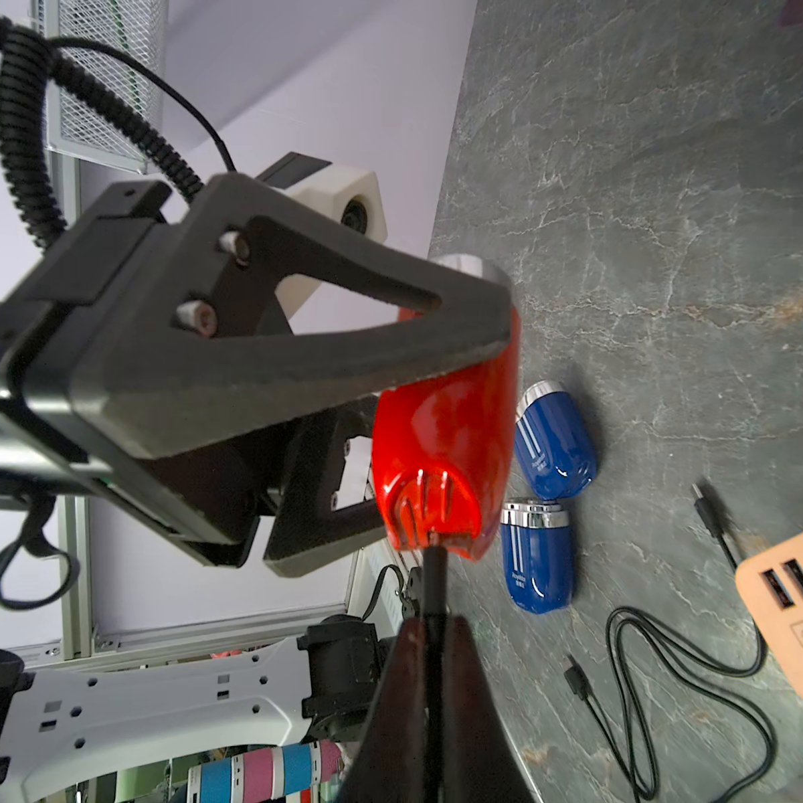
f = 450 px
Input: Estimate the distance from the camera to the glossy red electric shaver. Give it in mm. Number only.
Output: 97
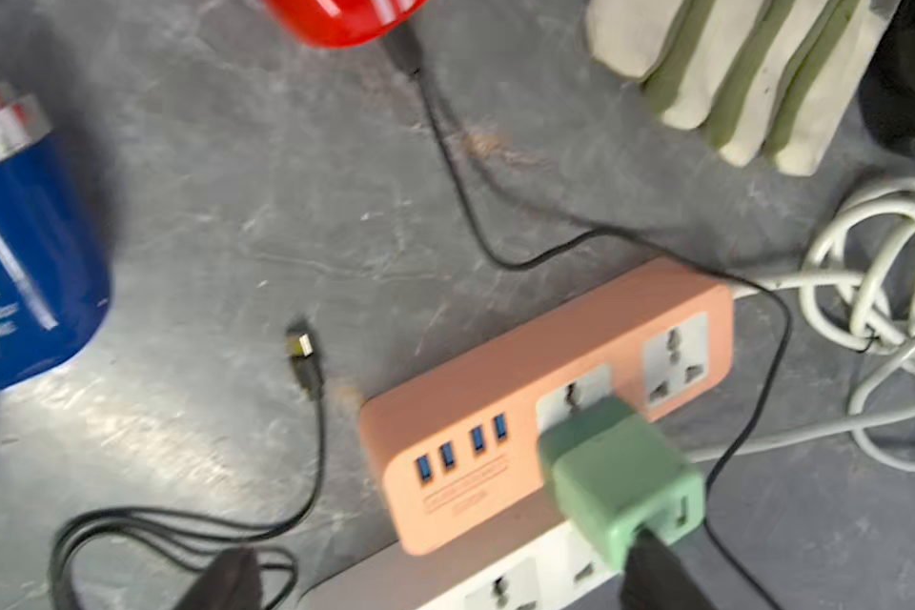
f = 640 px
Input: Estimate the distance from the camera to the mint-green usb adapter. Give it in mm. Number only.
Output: 219
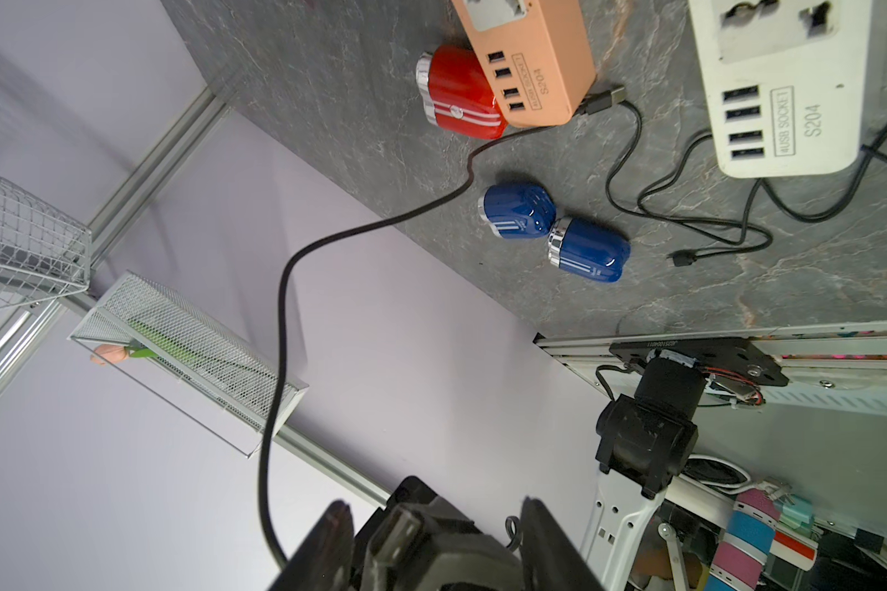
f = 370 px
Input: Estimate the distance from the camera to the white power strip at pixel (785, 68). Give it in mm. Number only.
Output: 145
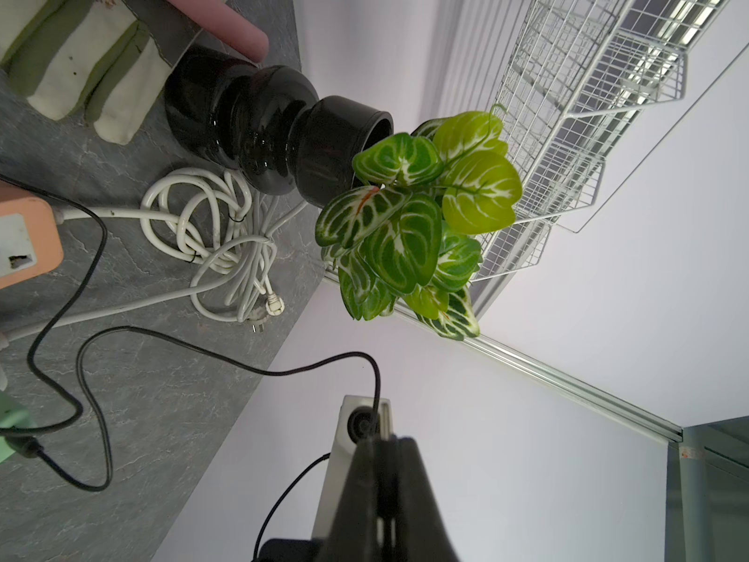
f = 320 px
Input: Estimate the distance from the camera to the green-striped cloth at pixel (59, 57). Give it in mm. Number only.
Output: 186
